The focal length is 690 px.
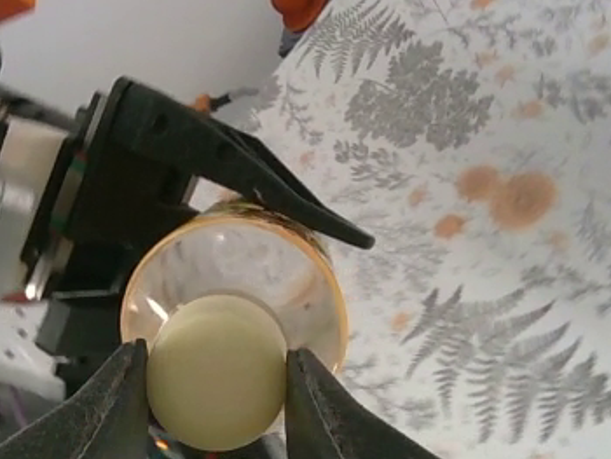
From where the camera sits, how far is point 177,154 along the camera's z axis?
0.245 meters

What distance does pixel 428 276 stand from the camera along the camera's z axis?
1.726ft

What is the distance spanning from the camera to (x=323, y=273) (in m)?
0.197

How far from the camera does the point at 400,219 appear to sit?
56.9cm

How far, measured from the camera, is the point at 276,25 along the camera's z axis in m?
0.836

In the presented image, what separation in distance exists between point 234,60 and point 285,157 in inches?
7.55

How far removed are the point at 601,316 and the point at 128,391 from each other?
38.7 centimetres

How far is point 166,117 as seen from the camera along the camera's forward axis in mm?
237

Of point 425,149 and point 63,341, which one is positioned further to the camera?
point 425,149

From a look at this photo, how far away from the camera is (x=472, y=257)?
0.511 metres

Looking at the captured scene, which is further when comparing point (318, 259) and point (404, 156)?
point (404, 156)

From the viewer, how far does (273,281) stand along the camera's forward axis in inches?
7.63

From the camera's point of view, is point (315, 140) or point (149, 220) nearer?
point (149, 220)

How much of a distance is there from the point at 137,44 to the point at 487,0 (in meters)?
0.366

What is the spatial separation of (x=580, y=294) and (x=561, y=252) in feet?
0.111

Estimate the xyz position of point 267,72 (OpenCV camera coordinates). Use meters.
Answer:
(-0.048, -0.193, 0.859)

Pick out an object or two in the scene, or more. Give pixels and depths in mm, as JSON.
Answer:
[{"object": "cream cap", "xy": [210, 379], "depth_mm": 142}]

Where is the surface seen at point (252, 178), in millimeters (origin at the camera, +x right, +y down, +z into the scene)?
(-21, -19, 267)
